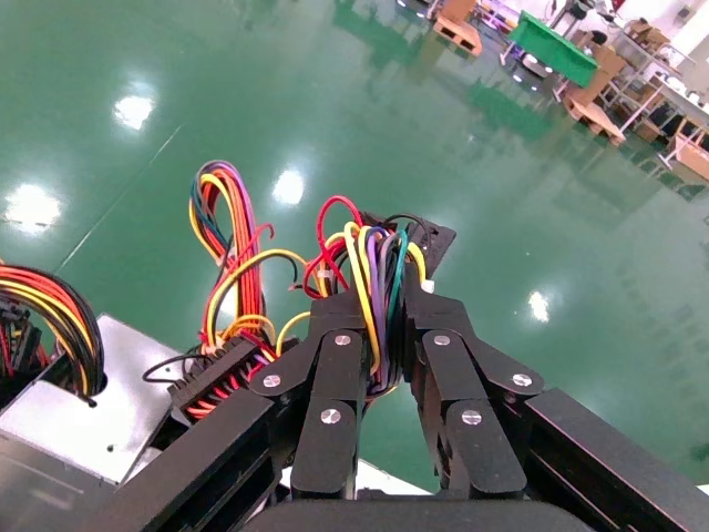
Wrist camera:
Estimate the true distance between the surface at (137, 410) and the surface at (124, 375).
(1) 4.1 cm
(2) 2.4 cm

2

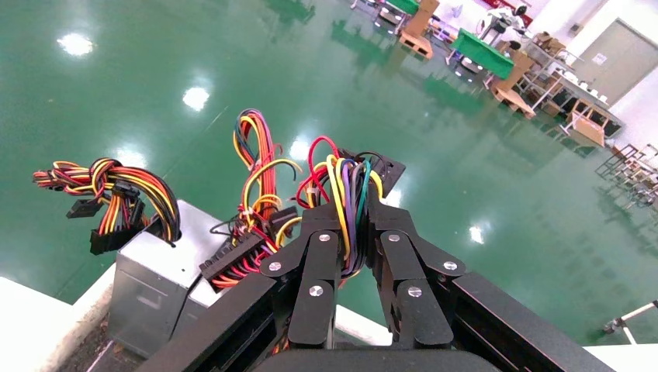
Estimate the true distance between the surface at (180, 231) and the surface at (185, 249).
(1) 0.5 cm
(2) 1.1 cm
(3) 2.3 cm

3

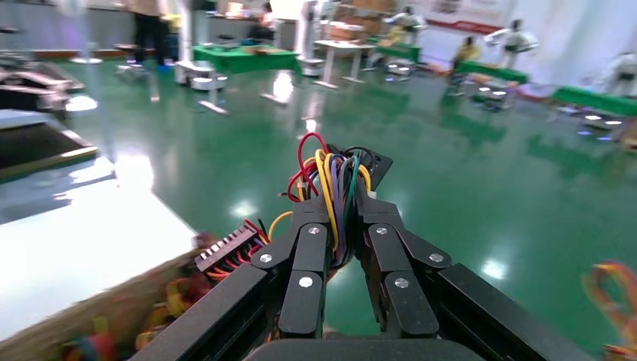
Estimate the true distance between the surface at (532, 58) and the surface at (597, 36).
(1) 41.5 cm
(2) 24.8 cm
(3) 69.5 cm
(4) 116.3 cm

3

